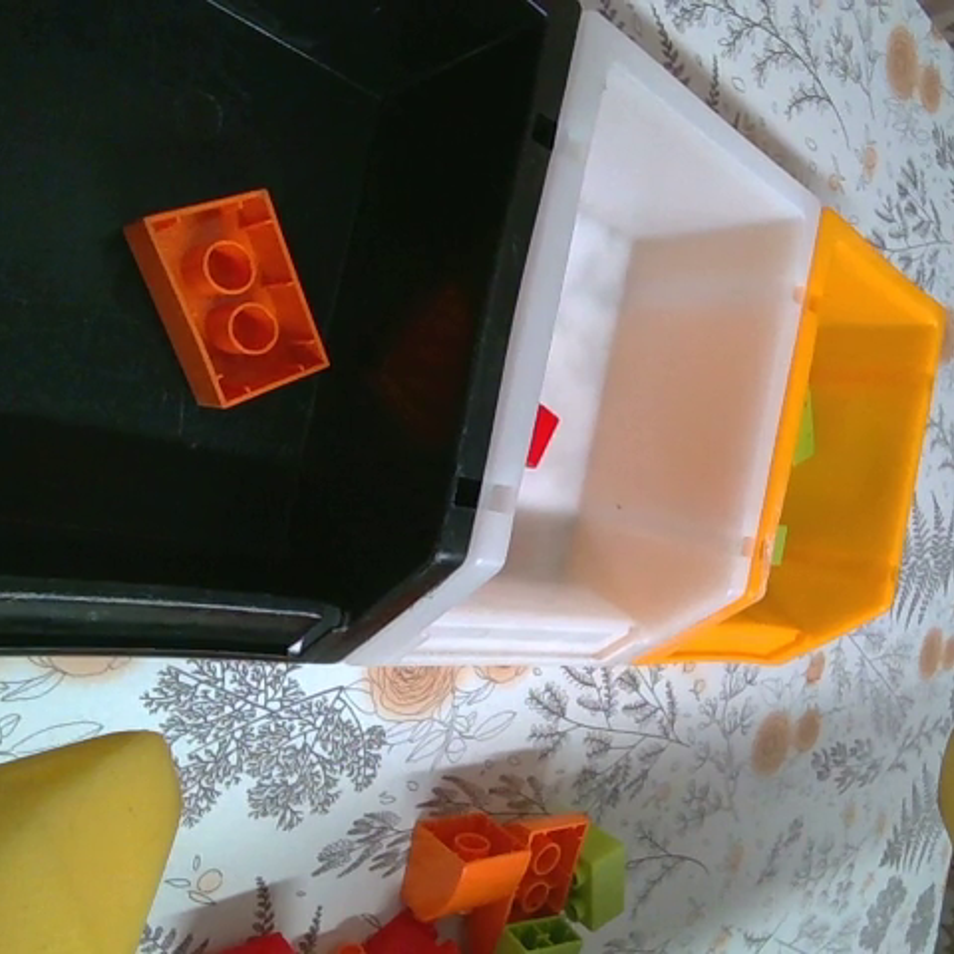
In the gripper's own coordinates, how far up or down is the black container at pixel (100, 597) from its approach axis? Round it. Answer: 2 centimeters down
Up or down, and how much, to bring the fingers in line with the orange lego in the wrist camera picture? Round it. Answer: 3 centimeters up
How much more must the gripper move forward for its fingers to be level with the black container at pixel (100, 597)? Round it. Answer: Around 7 centimeters
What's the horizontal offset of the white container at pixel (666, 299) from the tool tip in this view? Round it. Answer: 4 centimeters to the right
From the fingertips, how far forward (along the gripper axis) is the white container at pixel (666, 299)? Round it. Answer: Around 23 centimeters
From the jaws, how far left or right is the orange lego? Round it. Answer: 8 centimeters to the left
